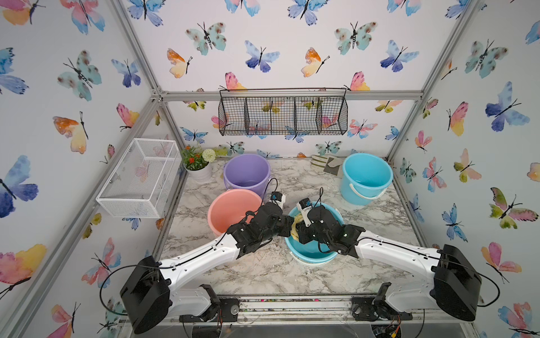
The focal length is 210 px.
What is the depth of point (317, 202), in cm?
71.2
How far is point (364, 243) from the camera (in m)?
0.548
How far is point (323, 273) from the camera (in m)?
0.838
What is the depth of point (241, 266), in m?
0.858
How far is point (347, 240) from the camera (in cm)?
57.8
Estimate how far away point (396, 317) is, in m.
0.731
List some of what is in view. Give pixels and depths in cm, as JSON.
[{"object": "potted flower plant", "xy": [197, 163], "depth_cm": 102.0}]
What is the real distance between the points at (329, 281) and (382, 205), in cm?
46.4
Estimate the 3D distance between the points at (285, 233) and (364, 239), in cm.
24.8
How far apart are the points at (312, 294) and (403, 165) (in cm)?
82.9
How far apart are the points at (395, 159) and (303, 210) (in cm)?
80.0
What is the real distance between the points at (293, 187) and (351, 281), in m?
0.499
